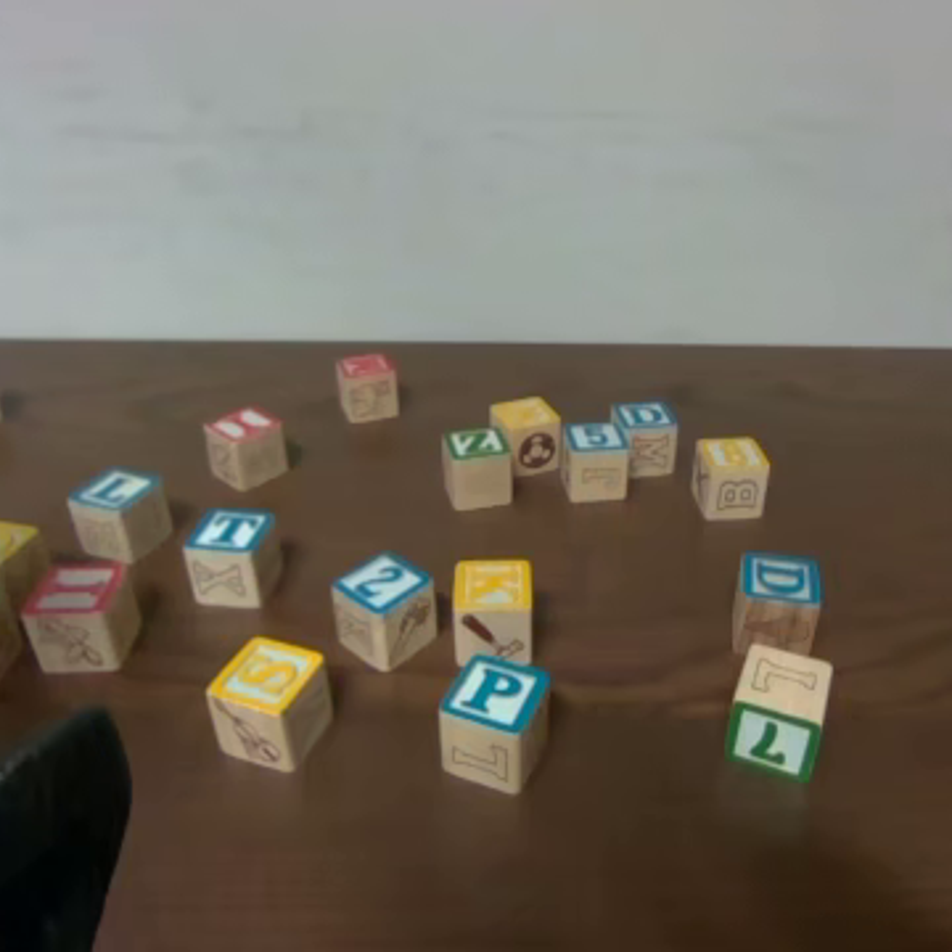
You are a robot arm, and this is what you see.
right or left: where does the patterned cube near (382, 596) have to go to get to the yellow-faced cube near (728, 474)?
Right
For grasp planning: is the width of the yellow-faced cube near (728, 474) more than 1.5 centimeters? Reply YES or NO.
YES
